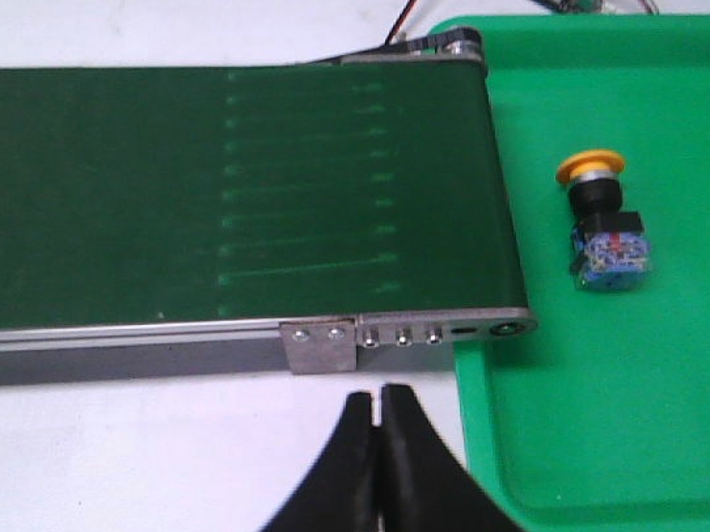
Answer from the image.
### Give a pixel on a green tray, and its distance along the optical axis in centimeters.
(694,397), 33.2 cm

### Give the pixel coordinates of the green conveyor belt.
(222,198)

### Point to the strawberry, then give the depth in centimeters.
No strawberry in view

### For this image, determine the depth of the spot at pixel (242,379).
33.9 cm

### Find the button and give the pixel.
(600,219)

